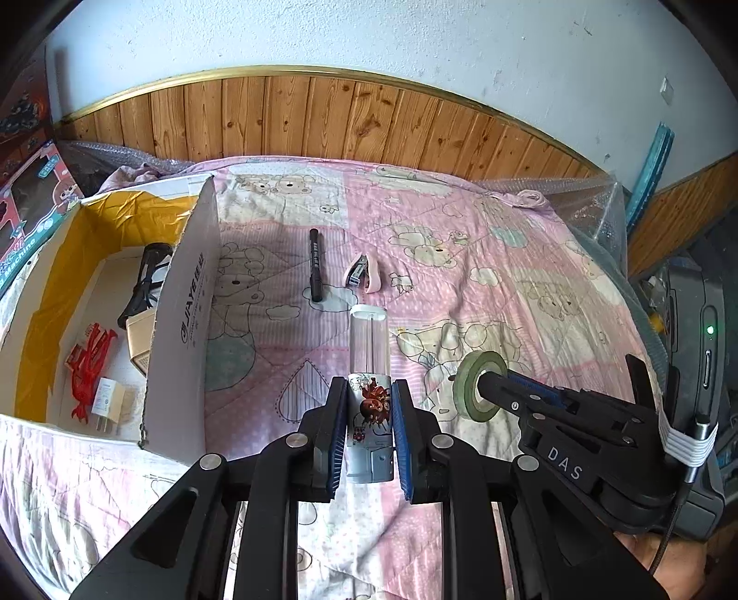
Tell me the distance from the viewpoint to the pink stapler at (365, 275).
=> The z-distance from the camera to the pink stapler at (365, 275) is 14.9 in.
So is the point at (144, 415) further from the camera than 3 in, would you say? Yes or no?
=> yes
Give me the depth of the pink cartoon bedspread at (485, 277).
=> Relative to the camera, the pink cartoon bedspread at (485, 277) sits at a depth of 17.1 in.
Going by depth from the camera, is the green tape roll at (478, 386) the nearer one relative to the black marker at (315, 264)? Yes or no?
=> yes
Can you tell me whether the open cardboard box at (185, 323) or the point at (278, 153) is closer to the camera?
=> Between the point at (278, 153) and the open cardboard box at (185, 323), the nearer to the camera turns out to be the open cardboard box at (185, 323).
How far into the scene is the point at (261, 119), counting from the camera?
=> Relative to the camera, the point at (261, 119) sits at a depth of 18.1 in.
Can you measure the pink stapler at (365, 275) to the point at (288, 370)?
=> The direct distance between the pink stapler at (365, 275) and the point at (288, 370) works out to 6.6 in.
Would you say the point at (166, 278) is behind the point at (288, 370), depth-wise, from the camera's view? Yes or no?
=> no
